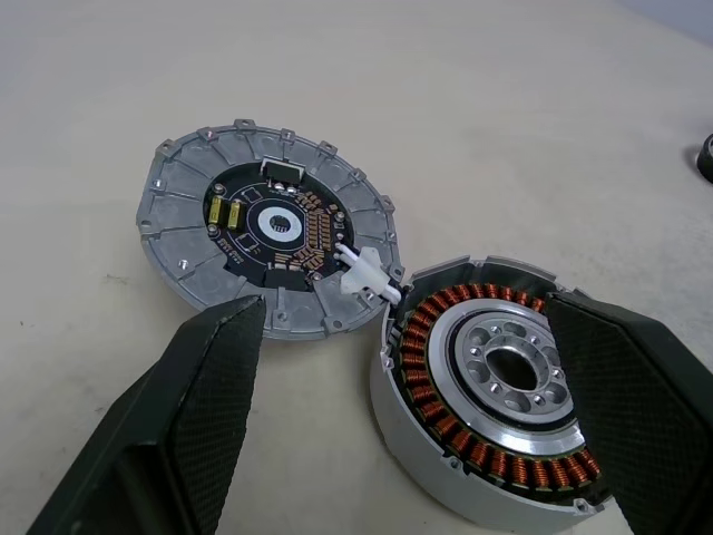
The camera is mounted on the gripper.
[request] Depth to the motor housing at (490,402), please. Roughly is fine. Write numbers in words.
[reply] Thirteen centimetres
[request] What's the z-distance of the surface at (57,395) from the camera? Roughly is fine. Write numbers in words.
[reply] Twelve centimetres
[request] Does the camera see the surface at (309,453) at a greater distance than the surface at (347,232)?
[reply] Nope
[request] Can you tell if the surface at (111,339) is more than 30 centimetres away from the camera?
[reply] Nope
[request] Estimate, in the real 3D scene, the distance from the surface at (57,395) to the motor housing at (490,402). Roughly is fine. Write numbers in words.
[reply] Twelve centimetres
